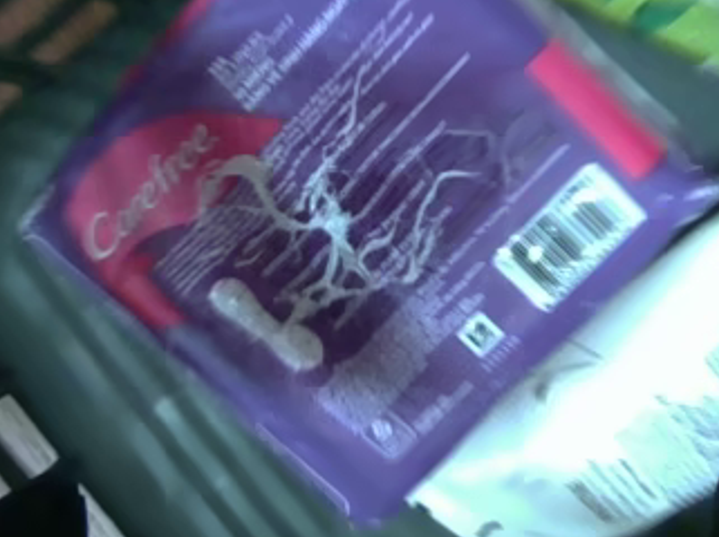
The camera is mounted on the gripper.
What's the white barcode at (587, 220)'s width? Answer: approximately 2.0 cm
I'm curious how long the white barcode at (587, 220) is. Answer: approximately 3.4 cm
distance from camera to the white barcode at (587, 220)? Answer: approximately 17.8 cm
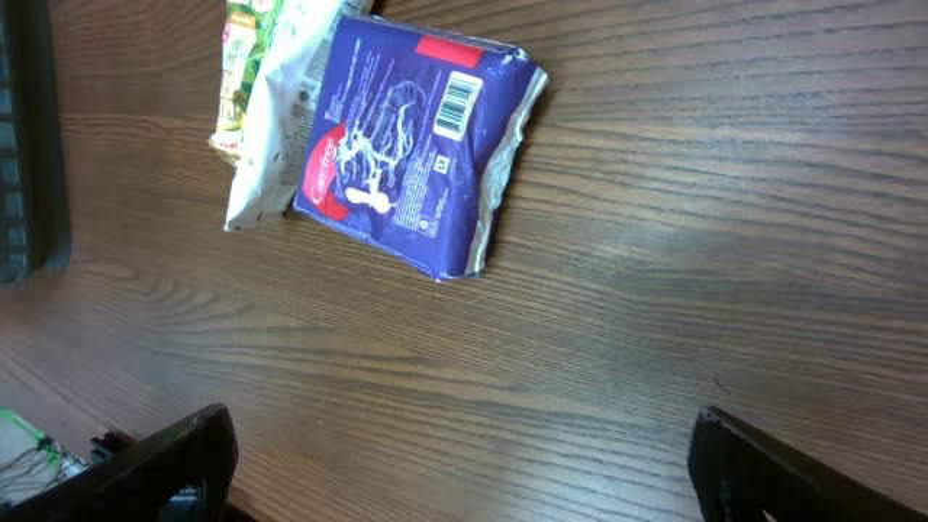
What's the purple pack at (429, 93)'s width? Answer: approximately 12.2 cm
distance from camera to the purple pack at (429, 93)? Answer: approximately 24.8 cm
